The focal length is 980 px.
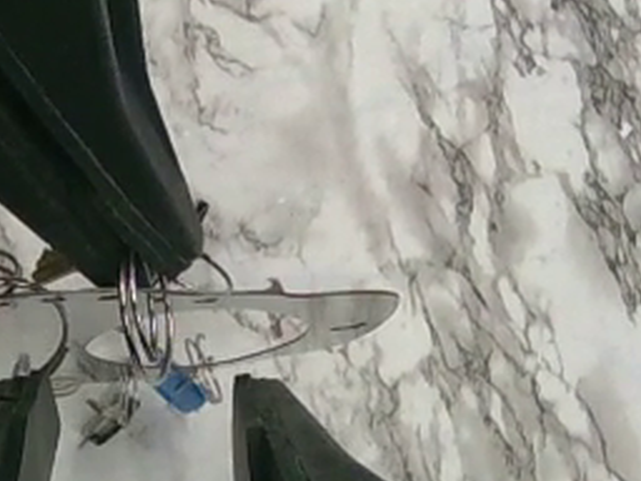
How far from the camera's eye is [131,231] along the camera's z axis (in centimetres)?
13.9

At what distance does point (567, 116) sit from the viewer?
481mm

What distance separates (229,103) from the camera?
42.1 centimetres

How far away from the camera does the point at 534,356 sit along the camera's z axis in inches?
17.49

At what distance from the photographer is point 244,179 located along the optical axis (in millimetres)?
416

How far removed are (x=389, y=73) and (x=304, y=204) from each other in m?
0.076

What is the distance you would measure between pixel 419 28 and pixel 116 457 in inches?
9.35

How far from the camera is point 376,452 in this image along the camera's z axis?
407 millimetres

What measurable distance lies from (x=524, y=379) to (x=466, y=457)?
0.044 meters

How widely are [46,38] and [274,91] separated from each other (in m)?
0.327

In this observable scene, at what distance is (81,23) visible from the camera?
0.106m

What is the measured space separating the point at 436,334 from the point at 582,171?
111mm

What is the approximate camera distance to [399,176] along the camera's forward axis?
442 millimetres

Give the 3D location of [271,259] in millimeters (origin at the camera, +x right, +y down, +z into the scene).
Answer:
(-21, 8, 411)

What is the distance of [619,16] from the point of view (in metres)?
0.507

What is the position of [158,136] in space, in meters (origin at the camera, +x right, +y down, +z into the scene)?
(-0.023, -0.015, 0.140)

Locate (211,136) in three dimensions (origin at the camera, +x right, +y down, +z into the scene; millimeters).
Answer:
(-47, -44, 415)

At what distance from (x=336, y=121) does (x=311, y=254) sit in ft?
0.203
